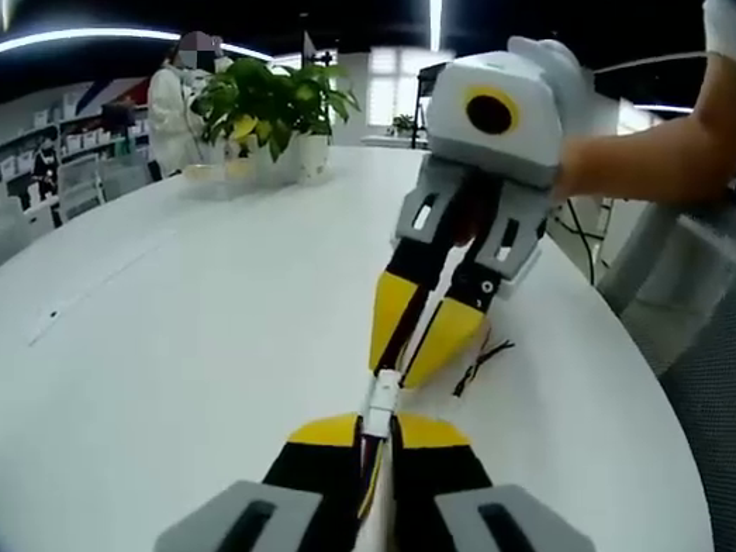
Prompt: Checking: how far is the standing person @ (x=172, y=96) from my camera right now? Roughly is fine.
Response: 1.01 m

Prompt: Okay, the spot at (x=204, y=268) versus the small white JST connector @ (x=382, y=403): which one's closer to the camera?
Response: the small white JST connector @ (x=382, y=403)

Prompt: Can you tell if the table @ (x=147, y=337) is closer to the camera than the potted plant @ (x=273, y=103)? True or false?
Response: true

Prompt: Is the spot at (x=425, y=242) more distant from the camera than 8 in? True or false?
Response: false

